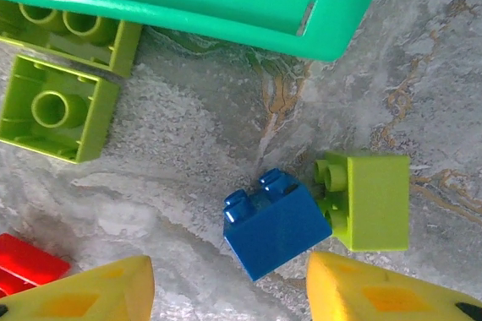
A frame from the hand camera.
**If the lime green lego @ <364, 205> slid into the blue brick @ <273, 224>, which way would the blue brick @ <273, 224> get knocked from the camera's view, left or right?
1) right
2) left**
2

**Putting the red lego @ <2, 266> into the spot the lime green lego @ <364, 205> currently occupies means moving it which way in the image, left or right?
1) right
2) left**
1

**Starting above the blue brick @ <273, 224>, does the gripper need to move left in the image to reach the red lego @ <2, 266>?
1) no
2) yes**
2

